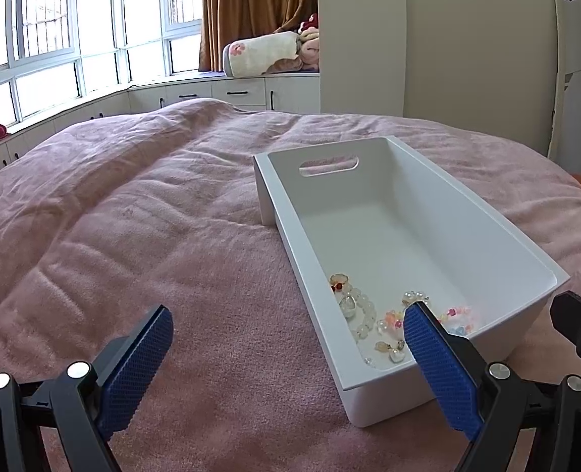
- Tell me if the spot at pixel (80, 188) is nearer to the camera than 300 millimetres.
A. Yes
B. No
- B. No
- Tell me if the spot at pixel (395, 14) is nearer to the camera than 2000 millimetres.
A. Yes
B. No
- A. Yes
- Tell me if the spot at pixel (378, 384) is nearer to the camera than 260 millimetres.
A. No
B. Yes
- B. Yes
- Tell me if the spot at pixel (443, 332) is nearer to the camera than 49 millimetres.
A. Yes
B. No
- B. No
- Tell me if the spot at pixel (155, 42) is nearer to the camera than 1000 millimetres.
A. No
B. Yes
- A. No
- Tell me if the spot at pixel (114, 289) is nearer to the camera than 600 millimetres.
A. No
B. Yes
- B. Yes
